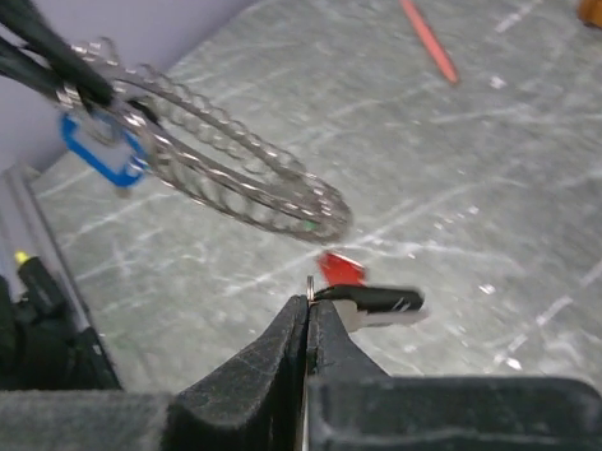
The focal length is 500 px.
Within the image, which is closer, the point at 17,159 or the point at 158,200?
the point at 158,200

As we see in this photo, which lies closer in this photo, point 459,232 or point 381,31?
point 459,232

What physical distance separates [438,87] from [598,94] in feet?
0.458

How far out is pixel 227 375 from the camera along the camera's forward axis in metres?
0.088

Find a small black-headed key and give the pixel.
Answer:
(379, 306)

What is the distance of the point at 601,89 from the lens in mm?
419

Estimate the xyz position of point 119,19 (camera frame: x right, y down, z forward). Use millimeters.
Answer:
(-209, -238, 600)

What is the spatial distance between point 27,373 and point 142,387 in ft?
0.293

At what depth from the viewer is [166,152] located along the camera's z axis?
0.172 metres

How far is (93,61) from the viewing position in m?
0.194

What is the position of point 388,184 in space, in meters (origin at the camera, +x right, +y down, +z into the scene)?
(0.078, -0.037, 0.447)

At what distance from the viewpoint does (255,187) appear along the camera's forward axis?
183 millimetres

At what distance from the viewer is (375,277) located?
0.410m

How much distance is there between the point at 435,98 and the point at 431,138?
0.046m

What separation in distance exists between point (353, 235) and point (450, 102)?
0.519ft

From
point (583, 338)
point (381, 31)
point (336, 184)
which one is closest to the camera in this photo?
point (583, 338)

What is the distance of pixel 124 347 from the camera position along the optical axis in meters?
0.463

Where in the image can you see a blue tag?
[102, 150]

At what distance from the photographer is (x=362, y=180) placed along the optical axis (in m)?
0.459
